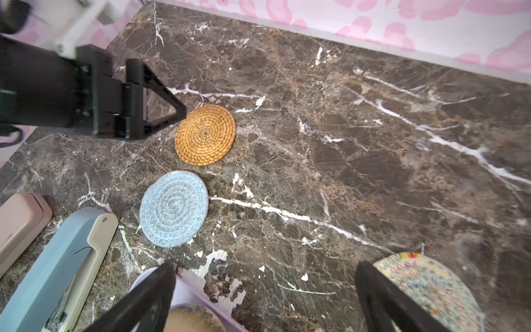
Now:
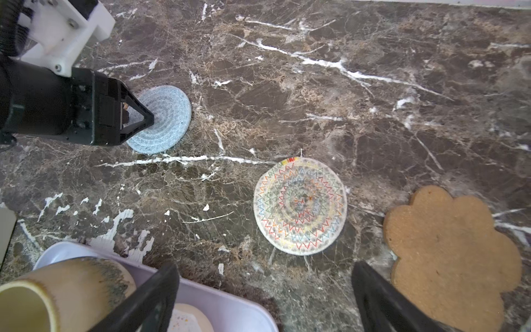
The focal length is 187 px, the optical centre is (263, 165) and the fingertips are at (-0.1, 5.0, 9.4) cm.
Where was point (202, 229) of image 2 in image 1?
[299, 301]
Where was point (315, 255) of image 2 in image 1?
out of view
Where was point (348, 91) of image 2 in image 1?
[489, 190]
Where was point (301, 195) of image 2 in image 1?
[423, 304]
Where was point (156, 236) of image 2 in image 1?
[248, 291]
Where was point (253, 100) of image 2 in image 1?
[367, 168]
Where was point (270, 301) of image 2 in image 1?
out of view
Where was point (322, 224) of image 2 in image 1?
out of view
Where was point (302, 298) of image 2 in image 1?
out of view
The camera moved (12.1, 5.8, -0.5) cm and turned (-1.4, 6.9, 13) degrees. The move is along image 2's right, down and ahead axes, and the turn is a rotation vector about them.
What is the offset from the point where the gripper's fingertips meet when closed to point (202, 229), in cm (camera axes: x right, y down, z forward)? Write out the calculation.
In image 1: (299, 301)
Lens distortion: small
With the camera's turn undone = (299, 301) rotated by (1.4, -6.9, -13) degrees = (304, 282)
Disparity in x = 304 - 202 = 102 px
Pixels from centre = 304 - 263 = 41 px
Depth = (focal length · move right - pixels from centre · move ahead) / disparity = (187 · 12.1 - 41 · (-0.5)) / 102 = (2262.7 - (-20.5)) / 102 = 2283.2 / 102 = 22.4 cm
Right of the camera ≈ -7.3 cm
Down from the camera ≈ 7.2 cm
Offset = (right, down, depth) - fingertips = (-7.3, 7.2, 22.4) - (-0.1, 5.0, 9.4) = (-7.2, 2.2, 13.0) cm
Is that point where the fingertips would close? no
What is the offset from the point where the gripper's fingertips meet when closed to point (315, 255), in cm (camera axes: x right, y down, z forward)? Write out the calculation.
In image 1: out of view, so can't triangulate
Depth by eye ≈ 20.6 cm
Right of the camera ≈ 5.7 cm
Down from the camera ≈ 9.3 cm
Offset = (right, down, depth) - fingertips = (5.7, 9.3, 20.6) - (-0.1, 5.0, 9.4) = (5.8, 4.3, 11.2) cm
Is that point where the fingertips would close? no
